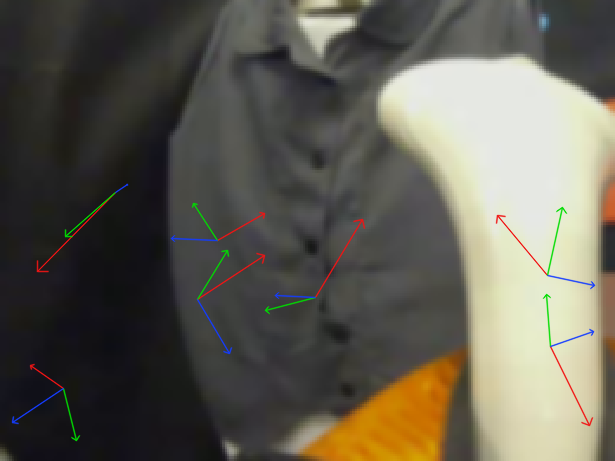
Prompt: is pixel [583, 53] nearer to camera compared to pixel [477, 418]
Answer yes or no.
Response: No.

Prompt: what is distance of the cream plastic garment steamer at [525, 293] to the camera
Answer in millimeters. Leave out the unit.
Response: 110

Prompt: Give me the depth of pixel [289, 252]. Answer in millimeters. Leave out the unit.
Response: 526

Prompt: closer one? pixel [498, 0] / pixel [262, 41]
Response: pixel [498, 0]

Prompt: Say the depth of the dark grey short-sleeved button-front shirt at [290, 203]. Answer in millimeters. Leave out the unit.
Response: 521

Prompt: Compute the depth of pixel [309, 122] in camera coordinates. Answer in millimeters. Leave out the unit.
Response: 508

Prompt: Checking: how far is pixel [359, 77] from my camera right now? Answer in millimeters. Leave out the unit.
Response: 482

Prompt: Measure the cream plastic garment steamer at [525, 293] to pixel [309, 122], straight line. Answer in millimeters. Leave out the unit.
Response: 428

